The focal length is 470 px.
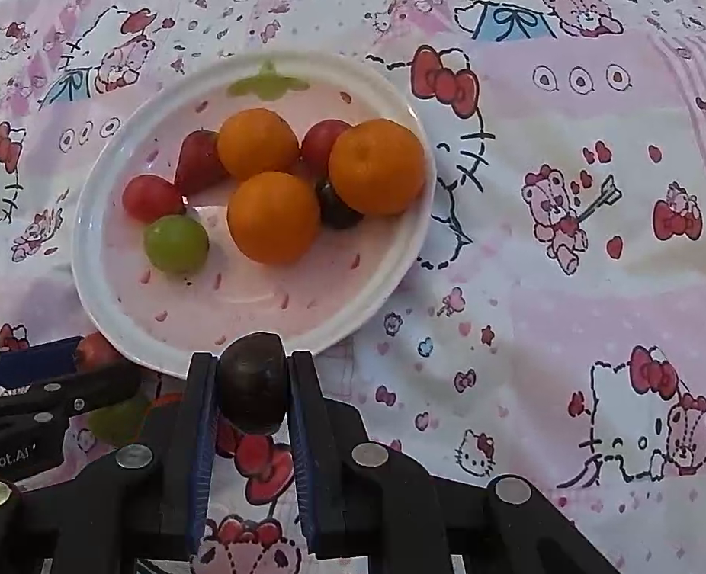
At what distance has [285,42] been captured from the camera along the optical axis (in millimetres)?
269

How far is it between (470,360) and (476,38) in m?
0.178

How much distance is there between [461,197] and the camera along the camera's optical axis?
0.218 m

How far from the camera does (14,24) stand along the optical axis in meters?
0.325

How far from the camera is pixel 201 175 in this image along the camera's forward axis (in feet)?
0.798

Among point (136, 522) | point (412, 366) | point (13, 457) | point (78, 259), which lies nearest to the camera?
point (136, 522)

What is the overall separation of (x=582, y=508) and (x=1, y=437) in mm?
196

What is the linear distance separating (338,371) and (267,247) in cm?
6.3

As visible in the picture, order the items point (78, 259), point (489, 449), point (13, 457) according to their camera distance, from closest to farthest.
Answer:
point (13, 457), point (489, 449), point (78, 259)

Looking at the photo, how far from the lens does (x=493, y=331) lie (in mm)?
178

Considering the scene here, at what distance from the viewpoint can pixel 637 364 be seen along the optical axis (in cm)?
15.8

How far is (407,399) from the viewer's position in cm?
19.1

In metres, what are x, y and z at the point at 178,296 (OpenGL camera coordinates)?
(-0.090, -0.006, -0.232)

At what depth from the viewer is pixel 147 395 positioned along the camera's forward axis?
20.9 centimetres

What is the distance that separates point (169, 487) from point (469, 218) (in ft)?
0.593

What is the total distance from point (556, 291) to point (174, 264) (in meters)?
0.182

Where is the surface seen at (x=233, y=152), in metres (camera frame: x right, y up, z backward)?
(-0.058, 0.066, -0.220)

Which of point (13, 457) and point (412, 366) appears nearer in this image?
point (13, 457)

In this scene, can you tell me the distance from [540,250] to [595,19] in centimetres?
15.5

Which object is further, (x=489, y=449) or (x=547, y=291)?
(x=547, y=291)

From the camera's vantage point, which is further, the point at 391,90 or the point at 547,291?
the point at 391,90

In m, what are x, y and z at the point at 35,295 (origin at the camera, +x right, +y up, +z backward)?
(-0.183, -0.008, -0.229)

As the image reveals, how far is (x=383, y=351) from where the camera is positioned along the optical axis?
0.647 feet
